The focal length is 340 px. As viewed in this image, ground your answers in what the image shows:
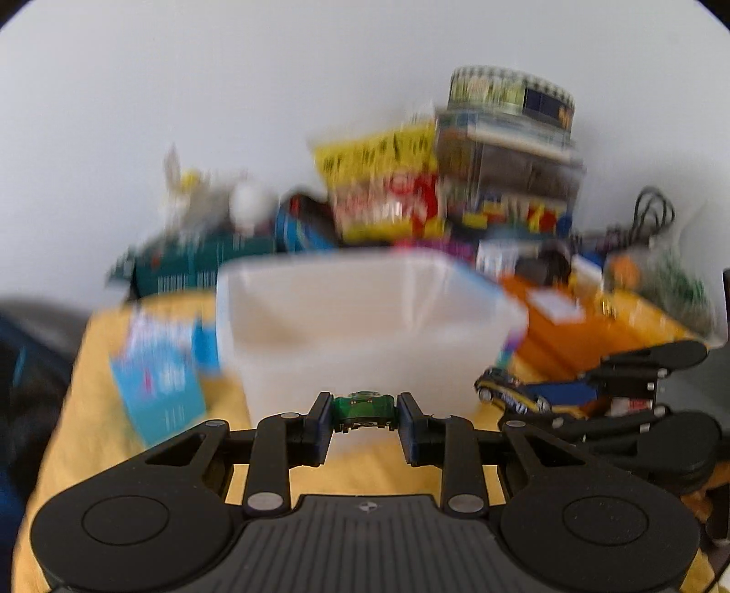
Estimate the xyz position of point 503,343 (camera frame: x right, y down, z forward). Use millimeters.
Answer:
(136, 17, 314)

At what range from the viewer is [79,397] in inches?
11.94

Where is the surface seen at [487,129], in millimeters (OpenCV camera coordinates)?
(203, -327, 472)

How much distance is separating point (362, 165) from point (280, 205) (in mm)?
182

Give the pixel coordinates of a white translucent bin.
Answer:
[365, 319]

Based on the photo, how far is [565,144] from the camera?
1.573 ft

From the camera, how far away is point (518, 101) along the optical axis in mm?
442

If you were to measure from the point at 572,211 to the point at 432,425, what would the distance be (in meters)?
0.727

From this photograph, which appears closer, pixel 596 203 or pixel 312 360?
pixel 312 360

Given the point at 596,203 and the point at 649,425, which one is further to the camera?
the point at 596,203

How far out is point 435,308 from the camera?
1.443 feet

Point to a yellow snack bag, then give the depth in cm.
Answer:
(383, 191), 60.8 cm

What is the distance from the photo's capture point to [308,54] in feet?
1.743

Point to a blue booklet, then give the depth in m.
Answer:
[159, 387], 0.289 m

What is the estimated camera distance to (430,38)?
542 millimetres

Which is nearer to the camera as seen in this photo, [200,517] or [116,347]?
[200,517]

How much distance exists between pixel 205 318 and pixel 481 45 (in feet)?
2.690

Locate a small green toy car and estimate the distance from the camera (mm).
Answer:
(363, 408), 136 mm

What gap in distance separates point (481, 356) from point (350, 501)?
27.3 centimetres

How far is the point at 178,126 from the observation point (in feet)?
1.770

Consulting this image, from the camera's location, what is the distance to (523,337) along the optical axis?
1.589ft

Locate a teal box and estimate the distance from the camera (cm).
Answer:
(191, 269), 53.0 cm
